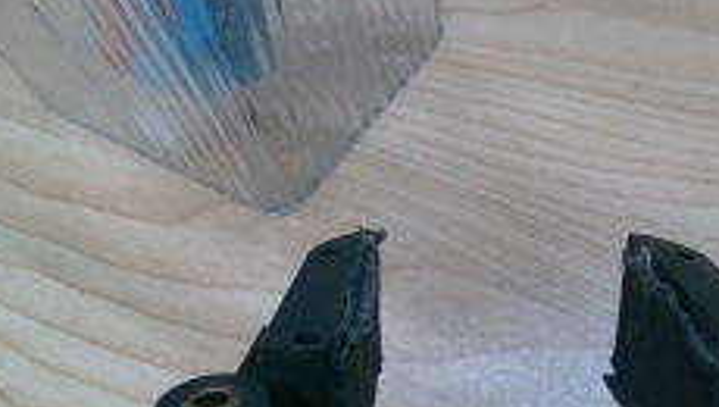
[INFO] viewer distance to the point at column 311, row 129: 166 millimetres
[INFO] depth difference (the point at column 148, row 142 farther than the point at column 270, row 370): 112 millimetres
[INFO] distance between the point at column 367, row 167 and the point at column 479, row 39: 55 millimetres
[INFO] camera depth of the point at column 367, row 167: 178 millimetres
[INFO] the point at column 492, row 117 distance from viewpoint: 179 millimetres
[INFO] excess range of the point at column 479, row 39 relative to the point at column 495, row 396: 67 millimetres
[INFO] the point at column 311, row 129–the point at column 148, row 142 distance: 47 millimetres
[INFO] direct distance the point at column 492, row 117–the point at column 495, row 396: 78 millimetres
